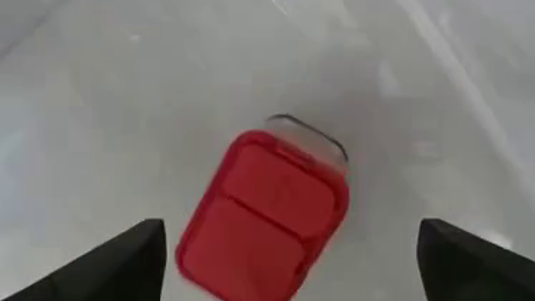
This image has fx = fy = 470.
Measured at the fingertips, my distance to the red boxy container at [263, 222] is 2.2 inches.
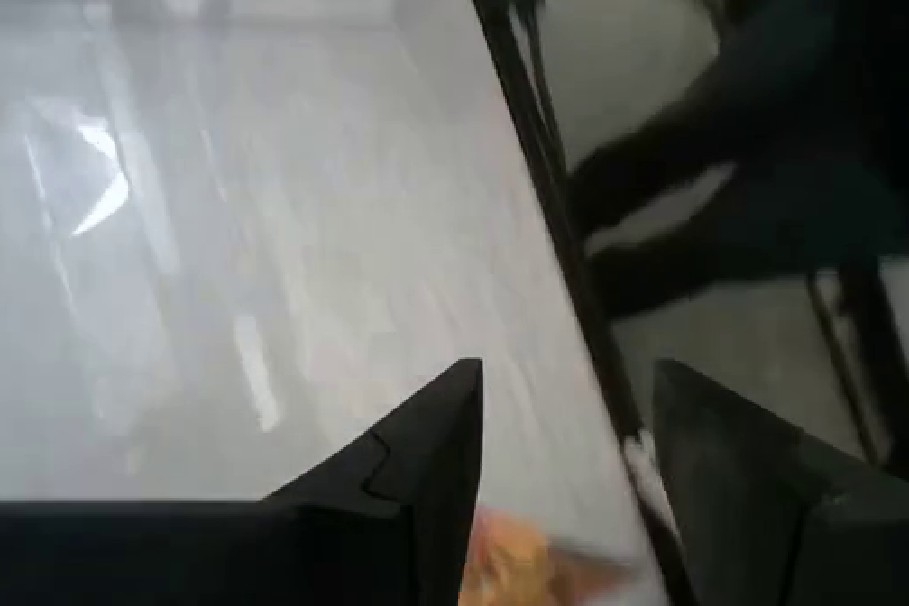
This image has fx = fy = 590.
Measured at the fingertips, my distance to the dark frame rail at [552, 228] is 9.9 inches.
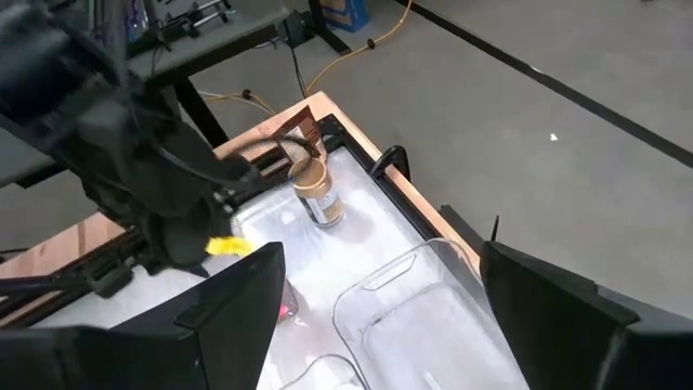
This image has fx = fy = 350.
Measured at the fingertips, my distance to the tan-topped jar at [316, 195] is 16.3 inches.
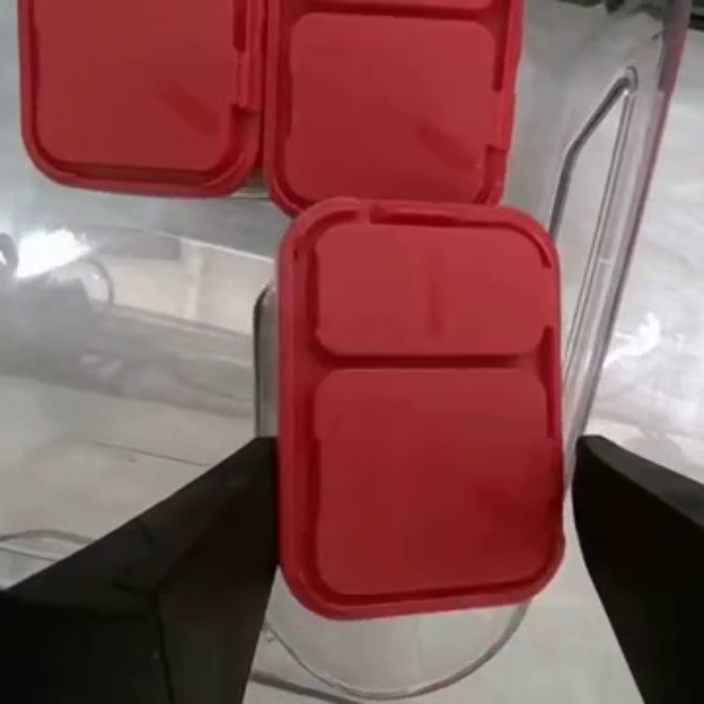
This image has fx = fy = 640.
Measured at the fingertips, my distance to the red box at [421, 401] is 0.6 inches.
